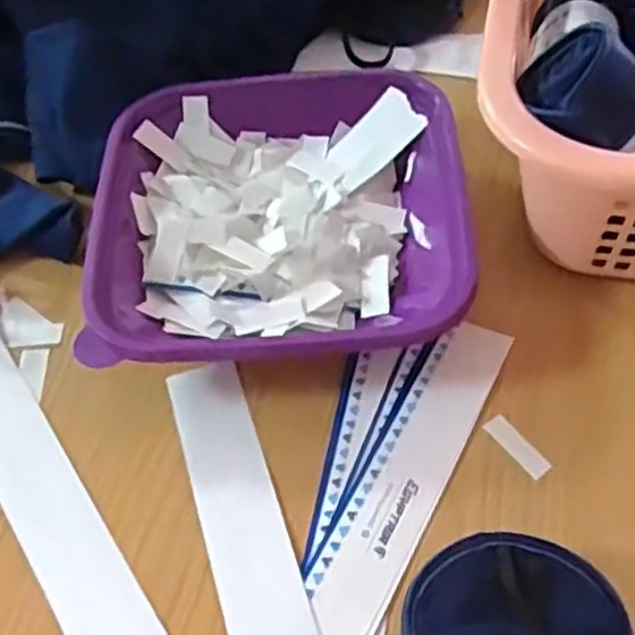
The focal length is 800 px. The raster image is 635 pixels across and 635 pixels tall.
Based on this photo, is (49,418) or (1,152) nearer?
(49,418)

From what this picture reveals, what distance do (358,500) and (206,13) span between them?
0.307 metres

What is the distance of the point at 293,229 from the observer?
1.365 feet

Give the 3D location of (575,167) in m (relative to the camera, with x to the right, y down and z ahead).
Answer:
(0.108, -0.063, 0.338)

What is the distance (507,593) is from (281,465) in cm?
12.1

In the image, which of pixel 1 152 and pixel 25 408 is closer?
pixel 25 408

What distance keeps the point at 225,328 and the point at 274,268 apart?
4.3 centimetres

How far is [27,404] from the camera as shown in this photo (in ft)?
1.279

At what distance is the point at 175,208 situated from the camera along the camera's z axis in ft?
1.408

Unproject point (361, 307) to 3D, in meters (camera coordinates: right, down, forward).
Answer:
(0.022, -0.005, 0.398)

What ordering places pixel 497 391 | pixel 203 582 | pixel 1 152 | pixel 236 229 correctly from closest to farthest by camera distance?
pixel 203 582, pixel 497 391, pixel 236 229, pixel 1 152

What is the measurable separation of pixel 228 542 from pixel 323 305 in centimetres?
12.4

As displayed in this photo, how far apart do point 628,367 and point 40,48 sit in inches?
14.20

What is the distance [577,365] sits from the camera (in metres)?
0.378

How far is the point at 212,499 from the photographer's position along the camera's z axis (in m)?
0.350

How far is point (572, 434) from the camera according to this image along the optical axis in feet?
1.175

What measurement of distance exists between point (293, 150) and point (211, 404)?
0.158 meters

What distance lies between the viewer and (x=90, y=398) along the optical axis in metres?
0.390

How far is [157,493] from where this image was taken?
1.166ft

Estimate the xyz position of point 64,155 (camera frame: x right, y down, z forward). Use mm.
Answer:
(-142, -90, 456)

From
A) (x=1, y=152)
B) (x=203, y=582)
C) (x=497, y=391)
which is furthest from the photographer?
(x=1, y=152)

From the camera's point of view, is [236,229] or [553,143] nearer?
[553,143]

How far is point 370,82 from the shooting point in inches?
17.63
